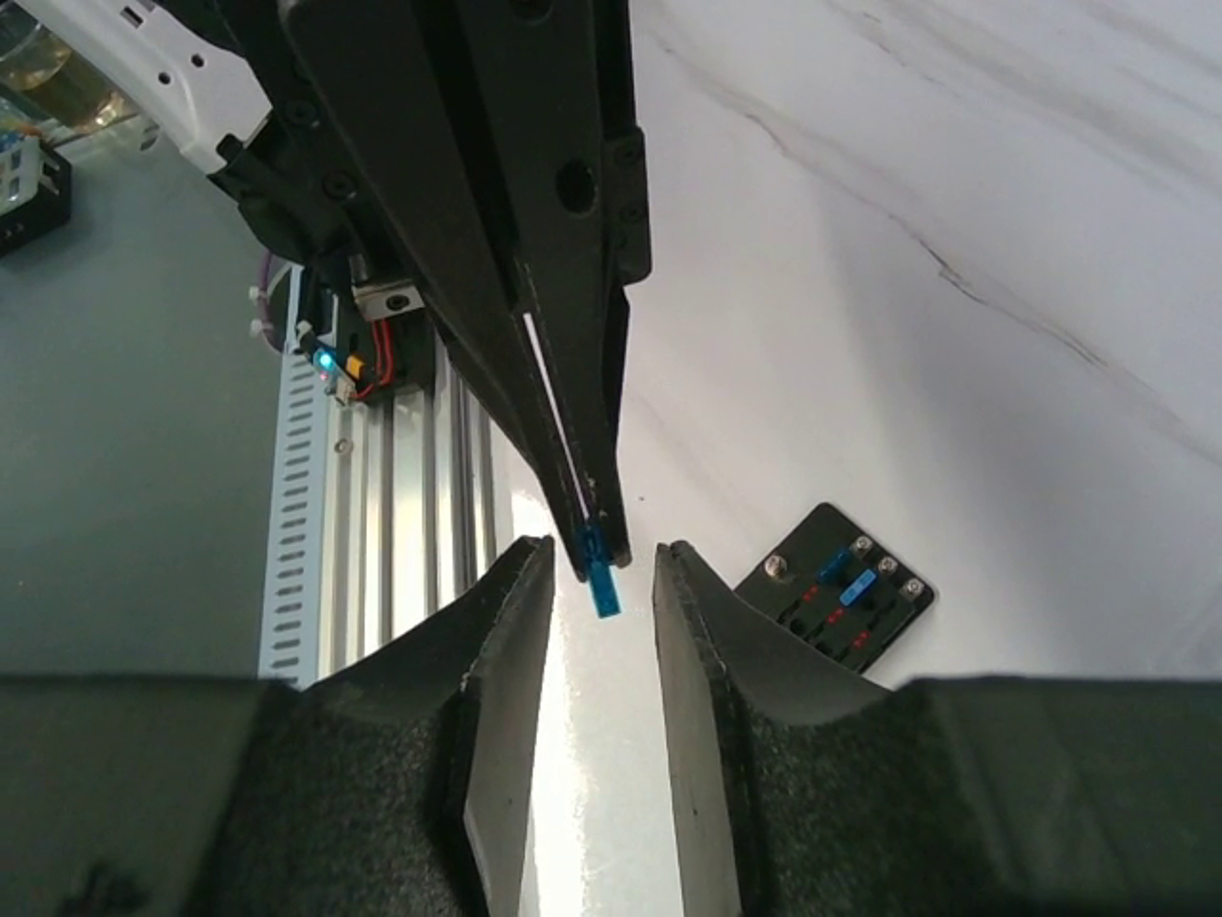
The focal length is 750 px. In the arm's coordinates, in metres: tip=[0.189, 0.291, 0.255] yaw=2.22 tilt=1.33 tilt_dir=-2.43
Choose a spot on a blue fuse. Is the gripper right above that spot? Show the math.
Blue fuse: pixel (604, 593)
Where the gripper would land: (607, 574)
Gap right in the image ≈ 0.000 m
Gap up in the image ≈ -0.004 m
Image right, in the arm's axes = (cos(yaw), sin(yaw)) = (cos(2.22), sin(2.22)) = (-0.605, 0.797)
Image up, in the arm's axes = (-sin(yaw), cos(yaw)) = (-0.797, -0.605)
Move = gap right * image right + gap up * image up = 0.000 * (-0.605, 0.797) + (-0.004) * (-0.797, -0.605) = (0.003, 0.002) m
Goal = tip + move = (0.189, 0.291) + (0.003, 0.002) = (0.192, 0.293) m
Distance to move = sqrt(0.003^2 + 0.002^2) = 0.004 m
Lined up (within 0.02 m)? 0.004 < 0.02, so yes
